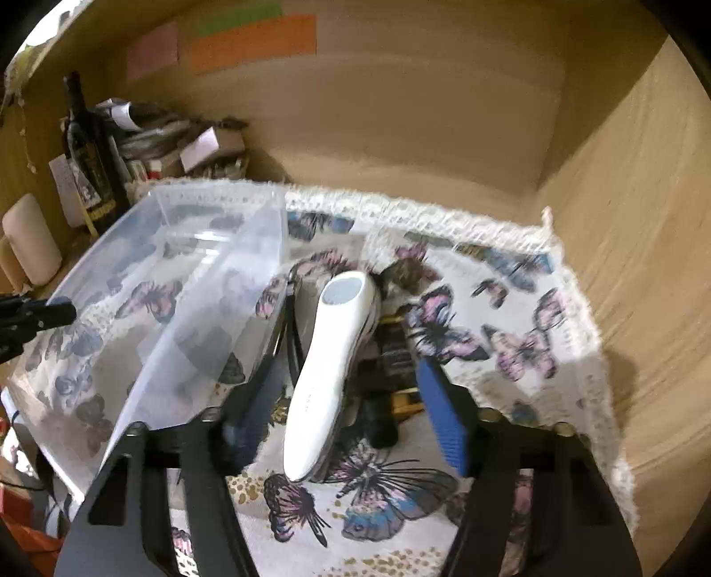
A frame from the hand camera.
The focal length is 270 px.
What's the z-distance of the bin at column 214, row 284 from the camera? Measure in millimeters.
151 millimeters or so.
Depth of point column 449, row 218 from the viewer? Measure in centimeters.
Roughly 29.0 centimeters from the viewpoint.
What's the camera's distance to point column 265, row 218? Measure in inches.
Depth: 8.0 inches.
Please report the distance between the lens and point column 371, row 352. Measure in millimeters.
188 millimeters.
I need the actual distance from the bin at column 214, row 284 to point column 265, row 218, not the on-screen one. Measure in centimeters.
About 7.7 centimeters, straight-line.
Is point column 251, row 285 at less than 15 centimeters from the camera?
no
